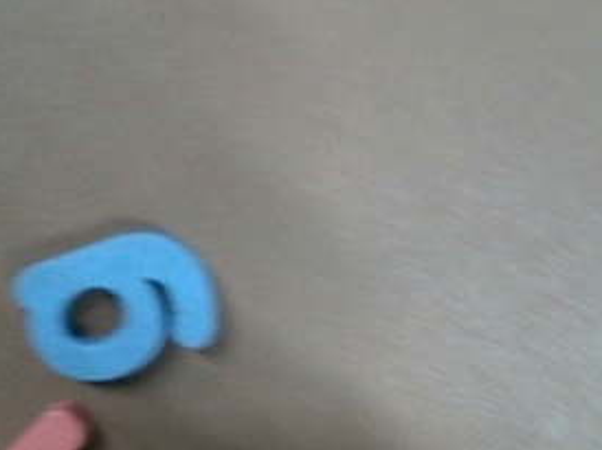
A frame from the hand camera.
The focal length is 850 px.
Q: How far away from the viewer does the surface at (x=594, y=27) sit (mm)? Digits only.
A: 158
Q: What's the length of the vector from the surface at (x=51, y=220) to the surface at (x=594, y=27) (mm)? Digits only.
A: 102
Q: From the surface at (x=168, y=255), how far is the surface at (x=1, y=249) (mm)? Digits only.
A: 33
